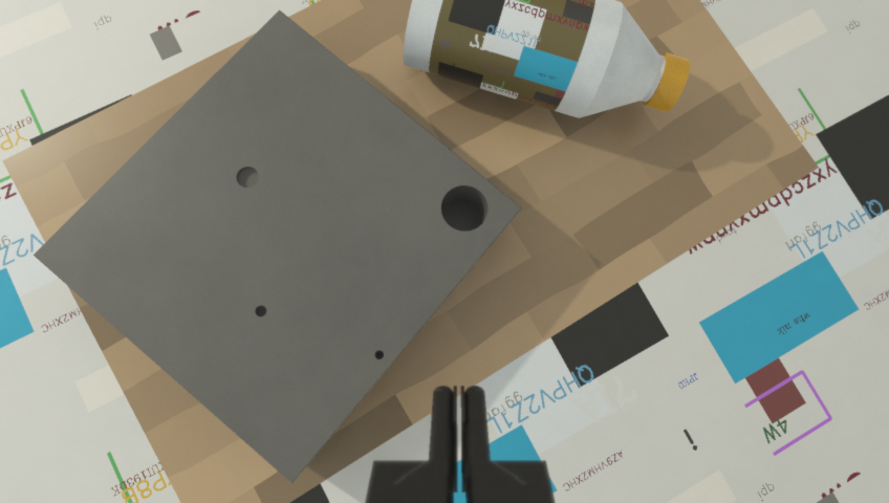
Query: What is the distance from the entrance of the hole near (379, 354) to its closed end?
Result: 9 mm
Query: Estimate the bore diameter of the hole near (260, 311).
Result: 6 mm
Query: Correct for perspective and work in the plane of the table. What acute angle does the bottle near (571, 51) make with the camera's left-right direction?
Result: 16 degrees
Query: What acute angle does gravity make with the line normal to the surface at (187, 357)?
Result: 0 degrees
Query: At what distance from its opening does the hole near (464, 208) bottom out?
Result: 31 mm
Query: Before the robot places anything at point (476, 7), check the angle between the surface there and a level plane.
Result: 18 degrees
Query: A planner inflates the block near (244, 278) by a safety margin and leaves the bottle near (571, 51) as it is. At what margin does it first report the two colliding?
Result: 25 mm
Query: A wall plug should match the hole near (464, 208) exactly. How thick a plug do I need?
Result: 25 mm
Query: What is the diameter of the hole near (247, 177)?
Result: 11 mm
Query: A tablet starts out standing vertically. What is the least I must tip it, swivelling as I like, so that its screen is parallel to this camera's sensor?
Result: 80 degrees
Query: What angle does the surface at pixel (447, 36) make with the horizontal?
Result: 49 degrees
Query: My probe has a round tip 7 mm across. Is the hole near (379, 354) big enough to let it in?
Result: no
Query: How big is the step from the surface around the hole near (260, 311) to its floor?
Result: 6 mm
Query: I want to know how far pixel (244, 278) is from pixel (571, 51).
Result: 201 mm
